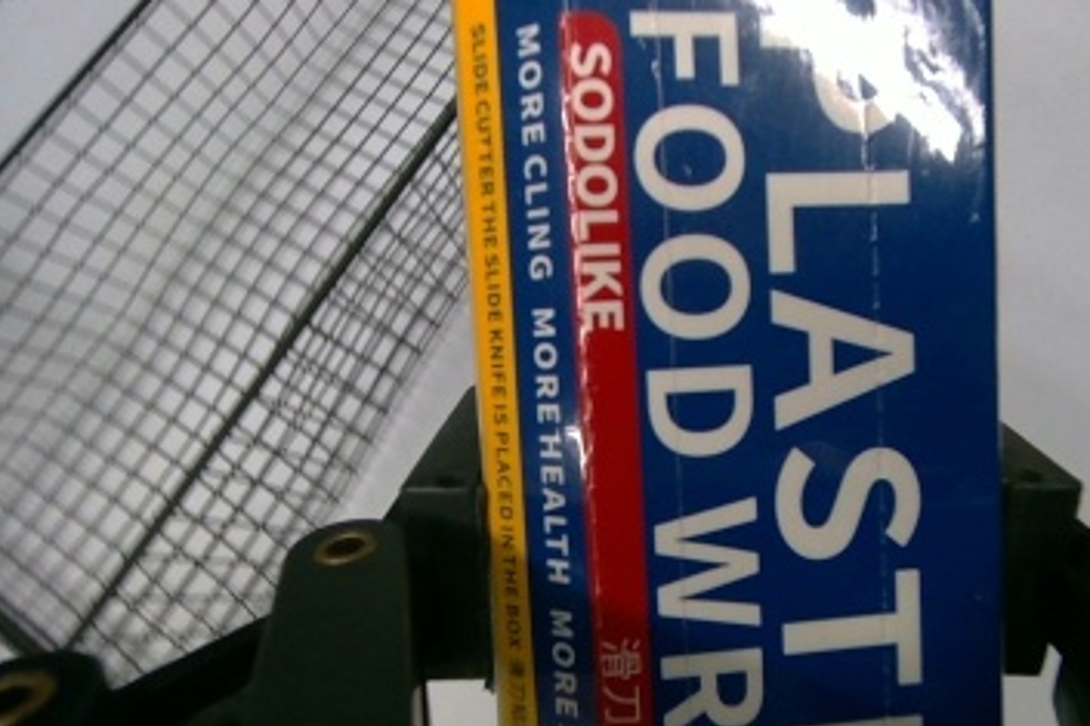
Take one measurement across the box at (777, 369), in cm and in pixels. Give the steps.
Actual span: about 5.3 cm
Edges: (478, 374), (994, 366)
Apparent span = sqrt((994 - 478)^2 + (374 - 366)^2) = 516 px
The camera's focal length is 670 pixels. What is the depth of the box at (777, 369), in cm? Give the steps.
Depth = focal length * actual span / apparent span = 670 * 5.3 / 516 = 6.9 cm
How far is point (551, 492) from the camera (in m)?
0.069
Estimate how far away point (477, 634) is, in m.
0.073
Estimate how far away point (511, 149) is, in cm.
6.6
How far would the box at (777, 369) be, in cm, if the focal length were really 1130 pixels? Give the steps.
Depth = focal length * actual span / apparent span = 1130 * 5.3 / 516 = 11.6 cm
